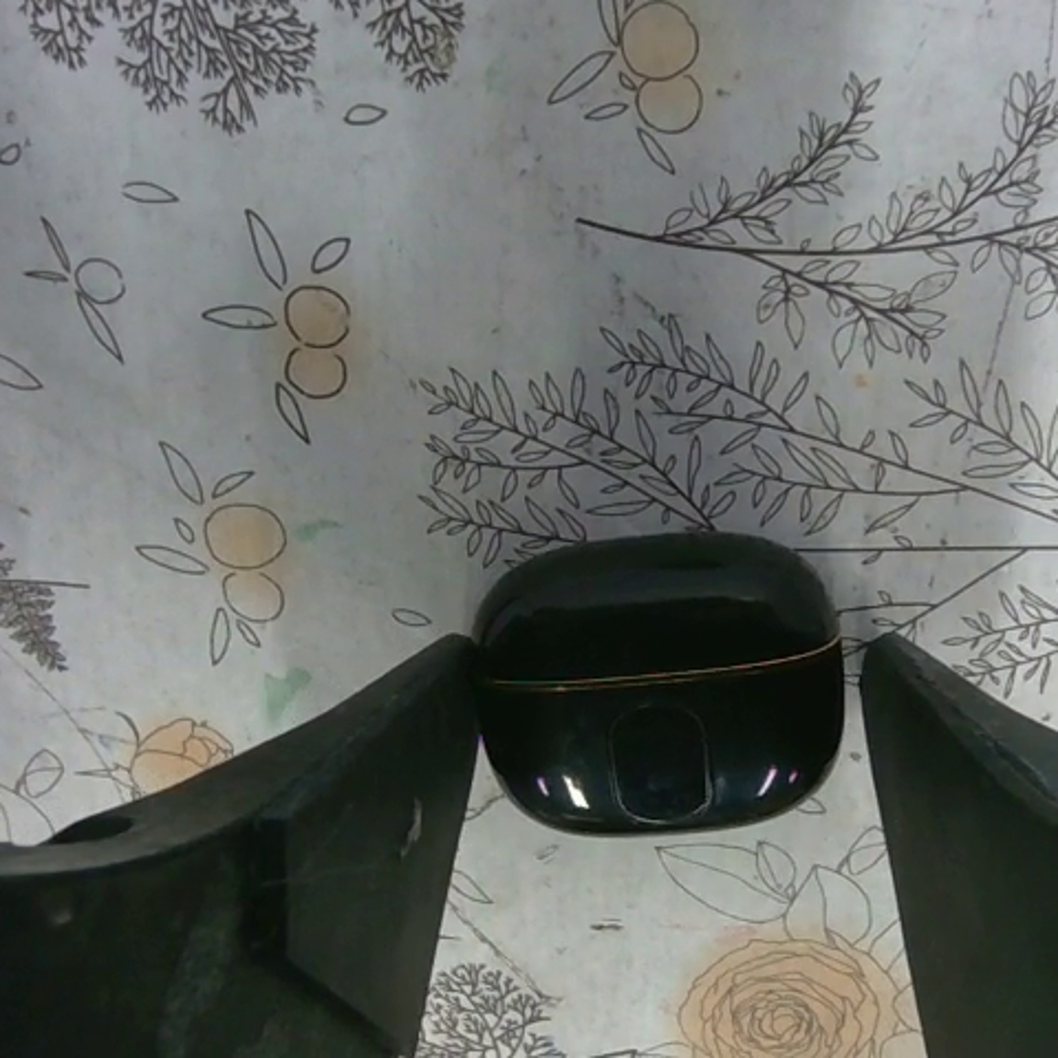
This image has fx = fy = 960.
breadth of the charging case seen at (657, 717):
51 millimeters
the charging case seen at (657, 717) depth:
131 millimeters
